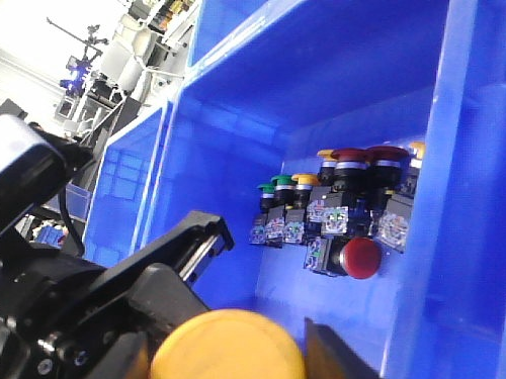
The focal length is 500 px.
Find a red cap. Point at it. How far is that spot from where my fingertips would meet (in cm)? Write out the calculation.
Where the fingertips would meet: at (229, 367), depth ≈ 11.7 cm
Red cap: at (359, 255), depth ≈ 44.9 cm
Ahead = object depth − fingertip depth = 44.9 − 11.7 = 33.2 cm
Right of the fingertips ≈ 12.6 cm
Down from the fingertips ≈ -1.0 cm
Total distance = √(ahead² + right² + down²) = √(33.2² + 12.6² + (-1.0)²) = 35.5 cm
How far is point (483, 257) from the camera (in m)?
0.205
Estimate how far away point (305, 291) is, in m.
0.547
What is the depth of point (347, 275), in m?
0.490
